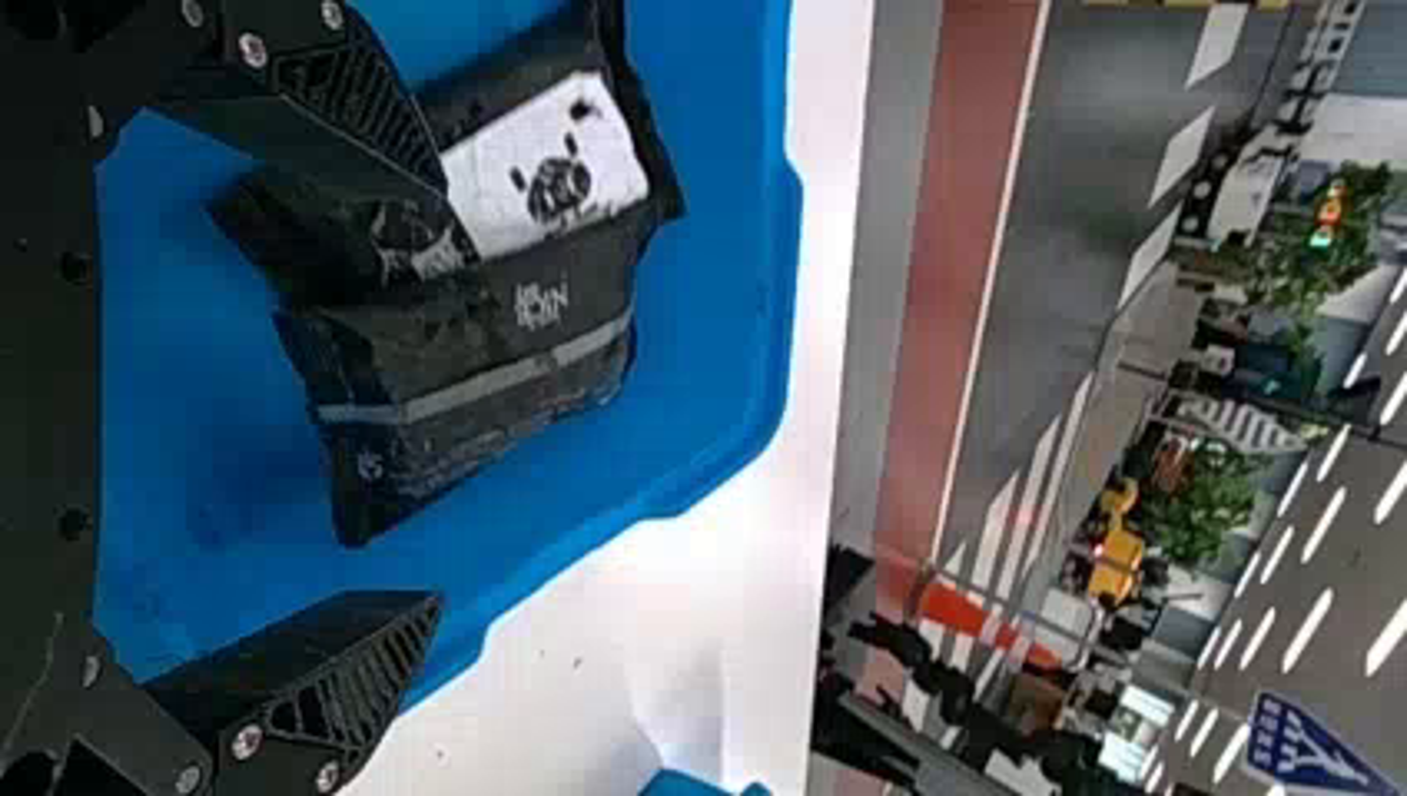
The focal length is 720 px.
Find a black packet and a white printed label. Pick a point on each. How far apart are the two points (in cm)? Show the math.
Black packet: at (452, 353), depth: about 21.3 cm
White printed label: at (545, 174), depth: about 23.0 cm
Difference in the image plane: about 6.3 cm
Depth difference = 23.0 - 21.3 = 1.7 cm
Distance = sqrt(difference in the image plane^2 + depth difference^2) = sqrt(6.3^2 + 1.7^2) = 6.5 cm
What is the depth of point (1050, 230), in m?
3.83
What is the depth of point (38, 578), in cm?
9.1
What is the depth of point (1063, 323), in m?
4.79
